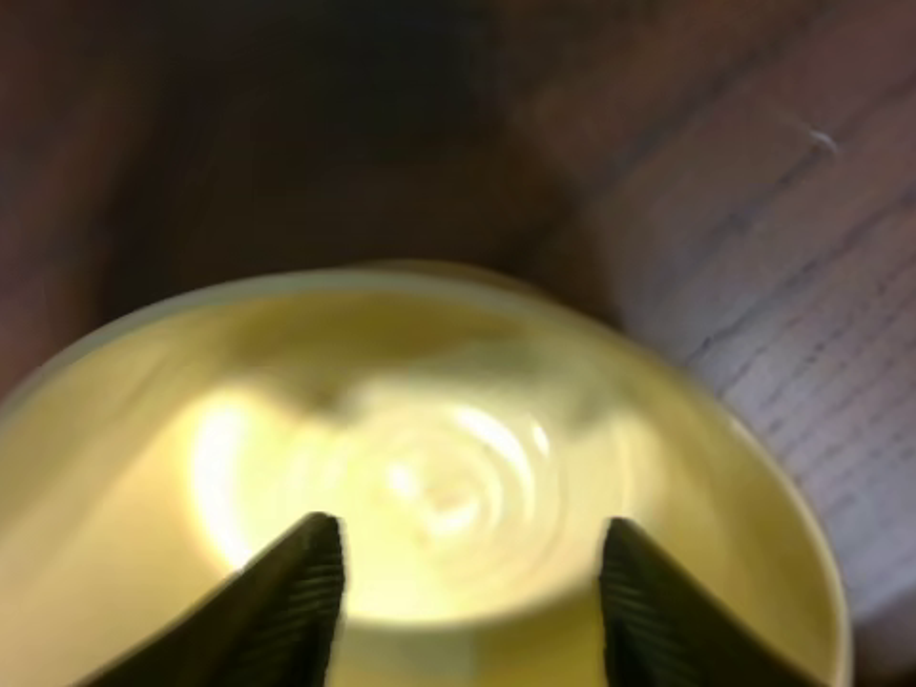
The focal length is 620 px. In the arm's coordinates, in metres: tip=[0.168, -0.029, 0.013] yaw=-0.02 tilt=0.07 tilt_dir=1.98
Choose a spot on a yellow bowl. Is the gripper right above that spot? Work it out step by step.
Yellow bowl: at (390, 397)
Where the gripper would land: (468, 471)
Gap right in the image ≈ -0.014 m
Gap up in the image ≈ 0.016 m
Image right, in the arm's axes = (cos(yaw), sin(yaw)) = (cos(-0.02), sin(-0.02)) = (1.000, -0.020)
Image up, in the arm's axes = (-sin(yaw), cos(yaw)) = (0.020, 1.000)
Move = gap right * image right + gap up * image up = -0.014 * (1.000, -0.020) + 0.016 * (0.020, 1.000) = (-0.014, 0.016) m
New position = tip + move = (0.168, -0.029) + (-0.014, 0.016) = (0.154, -0.013) m
Length of the move = sqrt((-0.014)^2 + 0.016^2) = 0.021 m
Lined up (within 0.02 m)? 0.021 >= 0.02, so no
